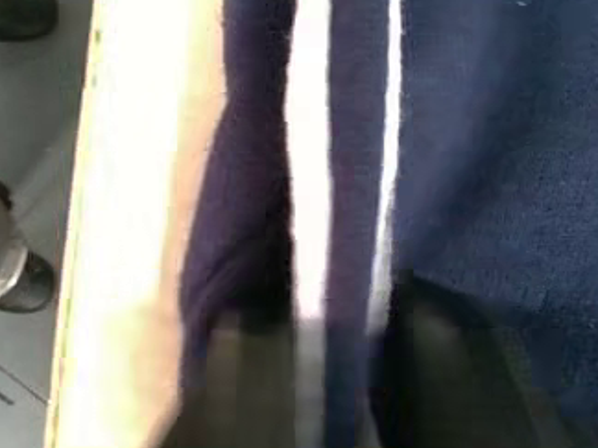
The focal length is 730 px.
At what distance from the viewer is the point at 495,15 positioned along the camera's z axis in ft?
0.36

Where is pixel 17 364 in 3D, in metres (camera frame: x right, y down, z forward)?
(-0.318, 0.159, 0.813)

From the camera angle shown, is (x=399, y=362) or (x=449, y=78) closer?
(x=399, y=362)

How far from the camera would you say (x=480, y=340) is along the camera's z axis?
73 mm

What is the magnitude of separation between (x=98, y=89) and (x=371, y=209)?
0.05 meters

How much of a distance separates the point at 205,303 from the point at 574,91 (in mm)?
62

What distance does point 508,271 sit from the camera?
103 millimetres

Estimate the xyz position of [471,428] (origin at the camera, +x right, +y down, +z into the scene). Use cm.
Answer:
(1.6, 1.9, 6.6)

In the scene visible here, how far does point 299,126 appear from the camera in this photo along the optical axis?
0.257ft

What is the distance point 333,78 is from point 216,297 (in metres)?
0.03

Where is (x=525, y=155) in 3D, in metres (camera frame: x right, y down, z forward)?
(0.033, -0.010, 0.106)

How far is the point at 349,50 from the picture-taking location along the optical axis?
0.08 m

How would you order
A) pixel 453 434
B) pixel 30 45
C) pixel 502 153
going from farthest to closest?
pixel 30 45, pixel 502 153, pixel 453 434

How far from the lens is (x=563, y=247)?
102mm

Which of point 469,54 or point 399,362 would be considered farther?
point 469,54

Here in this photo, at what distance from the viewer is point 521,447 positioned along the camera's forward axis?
0.06m

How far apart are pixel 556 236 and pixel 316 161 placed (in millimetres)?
44

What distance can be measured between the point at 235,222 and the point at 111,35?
0.115 ft

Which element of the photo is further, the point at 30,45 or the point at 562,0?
the point at 30,45

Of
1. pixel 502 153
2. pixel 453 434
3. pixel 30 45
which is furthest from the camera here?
pixel 30 45

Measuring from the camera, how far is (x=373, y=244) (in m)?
0.08

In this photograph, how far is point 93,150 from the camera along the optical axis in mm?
101

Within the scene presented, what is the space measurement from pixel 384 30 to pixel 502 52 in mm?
39
